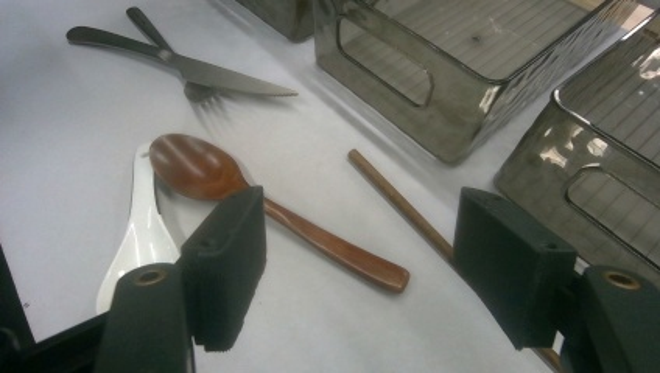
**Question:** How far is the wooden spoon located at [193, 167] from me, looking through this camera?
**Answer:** About 21.5 centimeters from the camera.

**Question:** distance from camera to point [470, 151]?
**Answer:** Roughly 22.9 centimeters.

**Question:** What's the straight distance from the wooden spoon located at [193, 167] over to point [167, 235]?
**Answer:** Just about 4.5 centimeters.

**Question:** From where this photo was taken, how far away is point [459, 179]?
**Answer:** It's about 22.9 centimeters away.

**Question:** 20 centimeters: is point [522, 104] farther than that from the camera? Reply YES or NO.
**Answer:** YES

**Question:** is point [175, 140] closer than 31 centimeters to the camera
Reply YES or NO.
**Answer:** YES

